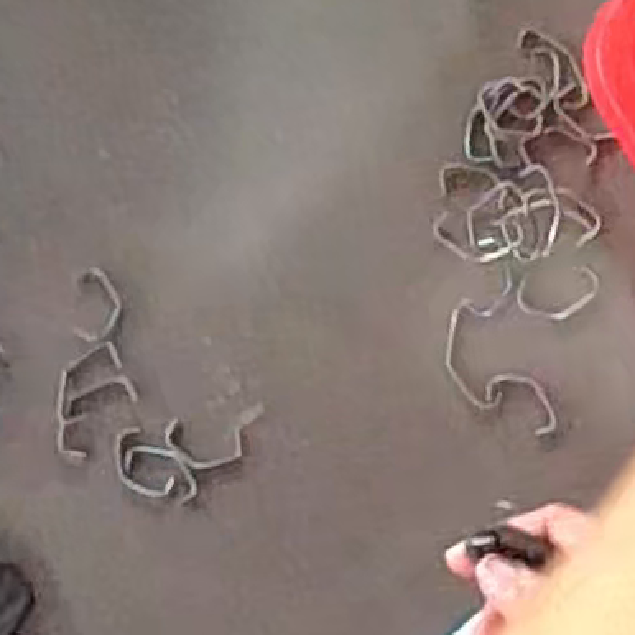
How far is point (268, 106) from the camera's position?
504 millimetres

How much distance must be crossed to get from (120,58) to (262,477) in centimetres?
19.4

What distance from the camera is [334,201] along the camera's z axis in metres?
0.494

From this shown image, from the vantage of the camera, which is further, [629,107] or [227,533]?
[227,533]

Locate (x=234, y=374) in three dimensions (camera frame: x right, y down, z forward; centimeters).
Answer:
(-3.5, 2.4, 49.0)

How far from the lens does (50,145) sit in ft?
1.672

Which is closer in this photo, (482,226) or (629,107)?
(629,107)

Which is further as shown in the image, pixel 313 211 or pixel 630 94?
pixel 313 211

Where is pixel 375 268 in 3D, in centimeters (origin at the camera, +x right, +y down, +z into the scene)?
(2.5, -2.0, 48.8)

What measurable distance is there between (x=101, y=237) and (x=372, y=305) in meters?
0.121

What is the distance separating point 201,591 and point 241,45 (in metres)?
0.235

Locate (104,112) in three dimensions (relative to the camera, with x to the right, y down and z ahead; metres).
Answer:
(-0.093, -0.090, 0.510)

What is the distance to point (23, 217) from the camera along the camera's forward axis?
50.5 centimetres

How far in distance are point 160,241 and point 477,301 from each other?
13.8 centimetres

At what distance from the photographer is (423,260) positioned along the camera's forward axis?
1.596 ft

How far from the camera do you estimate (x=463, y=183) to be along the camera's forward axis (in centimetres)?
48.9

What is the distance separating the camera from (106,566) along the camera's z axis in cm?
48.3

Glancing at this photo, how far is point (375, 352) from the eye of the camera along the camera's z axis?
19.08 inches

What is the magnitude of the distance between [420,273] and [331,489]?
0.097 meters

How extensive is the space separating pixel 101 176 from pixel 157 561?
0.547ft

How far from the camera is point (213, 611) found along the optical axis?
0.479 m
